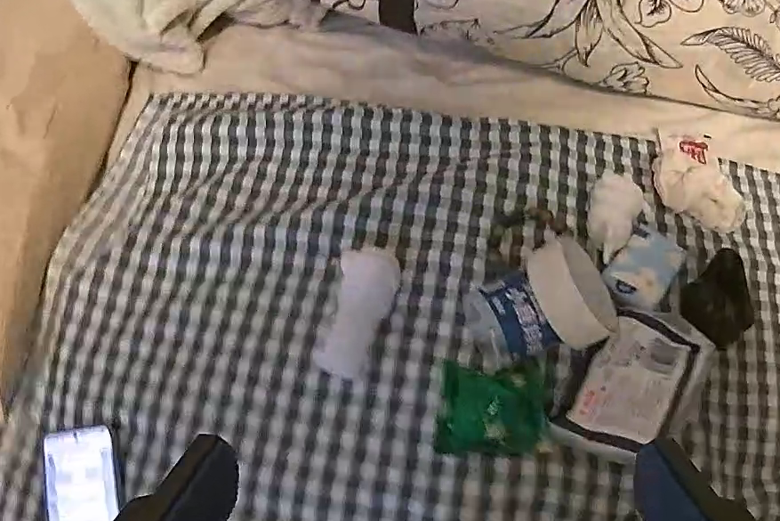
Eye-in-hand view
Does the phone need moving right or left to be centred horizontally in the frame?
right

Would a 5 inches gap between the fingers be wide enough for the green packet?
yes

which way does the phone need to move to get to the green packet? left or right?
right

